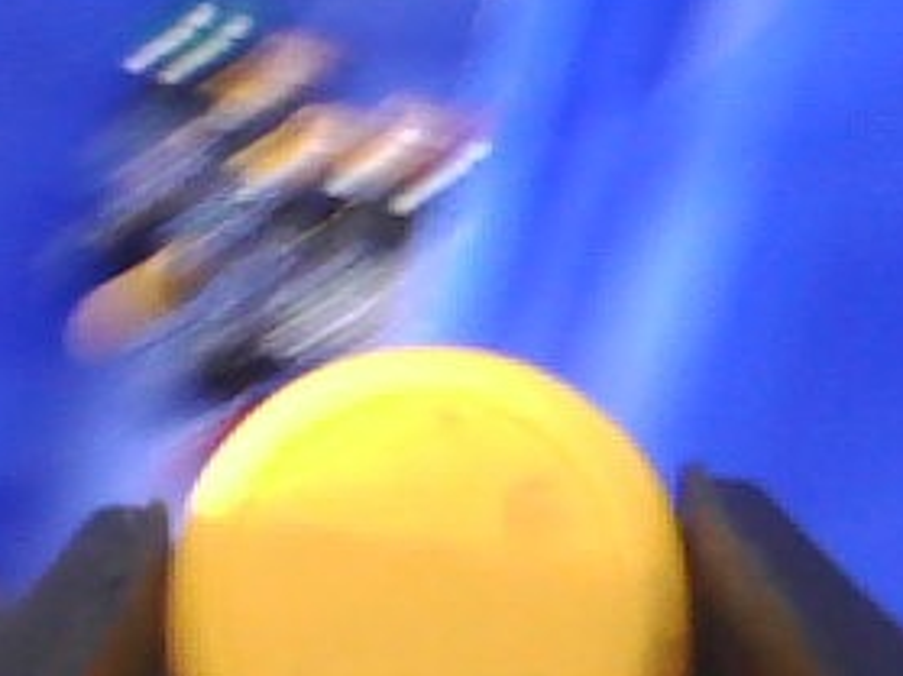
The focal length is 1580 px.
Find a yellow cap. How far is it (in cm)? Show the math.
Position in the image: (428, 632)
Edges: (169, 622), (687, 622)
Size in pixels = 687 - 169 = 518 px
Actual size ≈ 3.4 cm
Depth = focal length · actual size / size in pixels = 1580 · 3.4 / 518 = 10.4 cm
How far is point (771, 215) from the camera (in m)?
0.239
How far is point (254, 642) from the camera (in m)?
0.102
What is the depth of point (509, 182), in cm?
27.0
